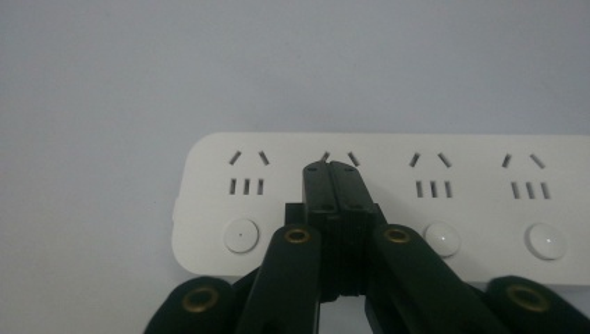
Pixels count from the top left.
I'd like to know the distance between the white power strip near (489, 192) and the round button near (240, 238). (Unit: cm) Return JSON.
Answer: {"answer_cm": 11.1}
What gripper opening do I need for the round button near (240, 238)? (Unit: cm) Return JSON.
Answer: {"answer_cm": 1.4}
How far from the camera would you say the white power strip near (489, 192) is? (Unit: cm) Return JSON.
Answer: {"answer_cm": 13.3}
